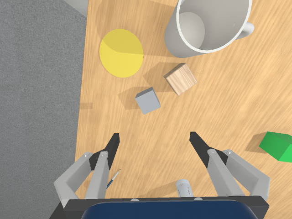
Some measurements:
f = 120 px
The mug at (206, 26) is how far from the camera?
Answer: 22.1 cm
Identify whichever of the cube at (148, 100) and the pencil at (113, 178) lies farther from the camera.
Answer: The pencil
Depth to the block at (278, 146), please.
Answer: 28.5 cm
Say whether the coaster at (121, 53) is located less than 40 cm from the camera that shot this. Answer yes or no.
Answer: Yes
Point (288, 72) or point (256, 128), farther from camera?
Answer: Point (256, 128)
